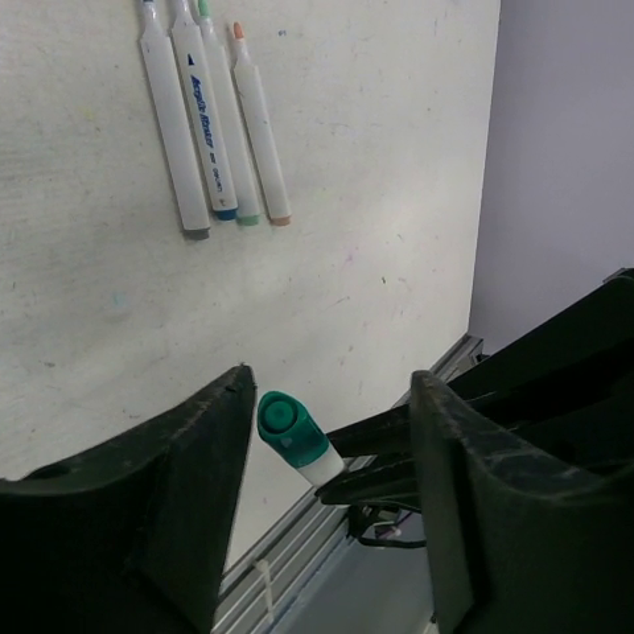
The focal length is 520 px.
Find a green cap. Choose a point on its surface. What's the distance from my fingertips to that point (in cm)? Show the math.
Where the fingertips would meet: pixel (329, 380), depth ~ 14.9 cm
Green cap: pixel (288, 428), depth ~ 14.1 cm
Forward = object depth - fingertip depth = 14.1 - 14.9 = -0.8 cm
Right of the fingertips ~ -1.1 cm
Down from the fingertips ~ 1.2 cm
Total distance = sqrt(forward**2 + right**2 + down**2) = sqrt((-0.8)**2 + (-1.1)**2 + 1.2**2) = 1.8 cm
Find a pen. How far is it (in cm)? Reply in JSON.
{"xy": [156, 49], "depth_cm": 22.1}
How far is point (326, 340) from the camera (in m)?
0.415
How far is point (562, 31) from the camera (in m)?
0.609
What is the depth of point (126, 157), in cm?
22.7
